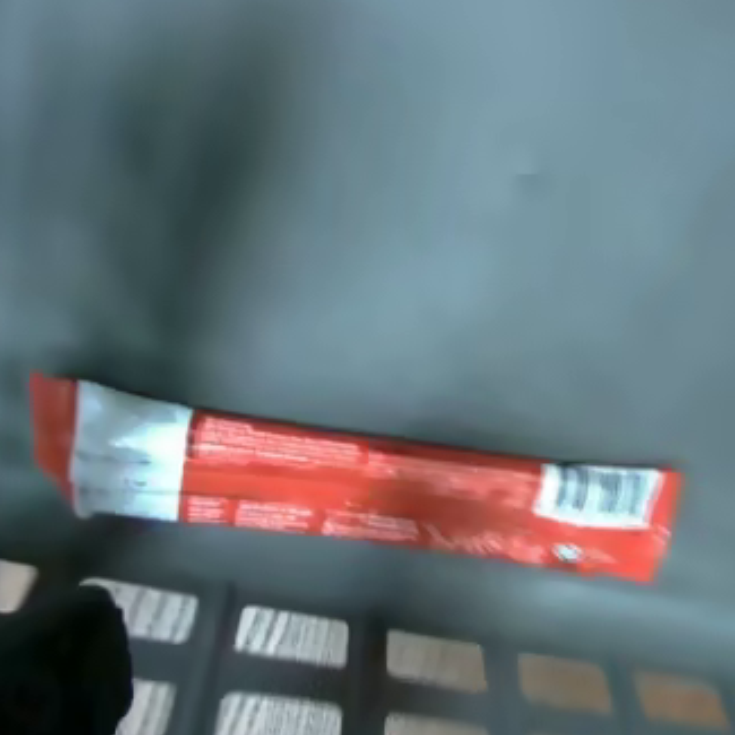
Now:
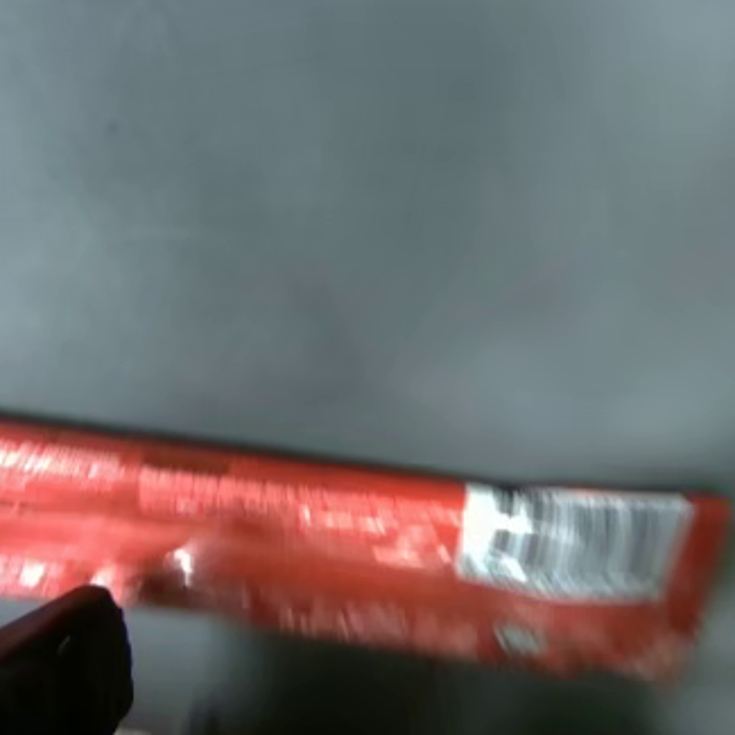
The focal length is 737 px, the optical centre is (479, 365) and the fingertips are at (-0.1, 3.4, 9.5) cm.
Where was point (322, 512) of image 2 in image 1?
[464, 478]
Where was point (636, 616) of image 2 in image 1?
[632, 536]
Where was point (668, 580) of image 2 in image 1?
[649, 515]
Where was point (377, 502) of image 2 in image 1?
[495, 472]
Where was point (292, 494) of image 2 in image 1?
[449, 467]
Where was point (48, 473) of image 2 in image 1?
[315, 456]
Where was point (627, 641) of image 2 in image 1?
[626, 551]
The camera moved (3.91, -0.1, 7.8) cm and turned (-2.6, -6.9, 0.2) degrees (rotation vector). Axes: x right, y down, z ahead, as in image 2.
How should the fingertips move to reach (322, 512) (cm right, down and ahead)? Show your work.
Same point in image 1: (464, 478)
Lens distortion: small
Without the rotation = (464, 478) rotated by (2.6, 6.9, -0.2) degrees = (553, 444)
Parallax in x = 553 − 322 = 231 px
Pixels from centre = 553 − 479 = 74 px
Depth = (focal length × move right − pixels from centre × move ahead) / parallax = (737 × 3.91 − 74 × 7.8) / 231 = (2881.67 − 577.2) / 231 = 2304.47 / 231 = 10.0 cm
Right of the camera = (x − centre x) × depth / focal length = (322 − 479) × 10.0 / 737 = -2.1 cm
Down from the camera = (y − centre y) × depth / focal length = (512 − 365) × 10.0 / 737 = 2.0 cm
Offset = (right, down, depth) − fingertips = (-2.1, 2.0, 10.0) − (-0.1, 3.4, 9.5) = (-2.0, -1.4, 0.5) cm
Would closing now pinch that exact spot? maybe
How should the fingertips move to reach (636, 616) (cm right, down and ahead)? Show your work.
Same point in image 1: (632, 536)
Lens distortion: small
Without the rotation = (632, 536) rotated by (2.6, 6.9, -0.2) degrees = (726, 505)
Parallax in y = 505 − 616 = -111 px
Pixels from centre = 505 − 365 = 140 px
Depth = (focal length × move down − pixels from centre × move ahead) / parallax = (737 × (-0.1) − 140 × 7.8) / (-111) = (-73.7 − 1092) / (-111) = -1165.7 / (-111) = 10.5 cm
Right of the camera = (x − centre x) × depth / focal length = (636 − 479) × 10.5 / 737 = 2.2 cm
Down from the camera = (y − centre y) × depth / focal length = (616 − 365) × 10.5 / 737 = 3.6 cm
Offset = (right, down, depth) − fingertips = (2.2, 3.6, 10.5) − (-0.1, 3.4, 9.5) = (2.3, 0.2, 1.0) cm
Would closing now pinch that exact spot? maybe
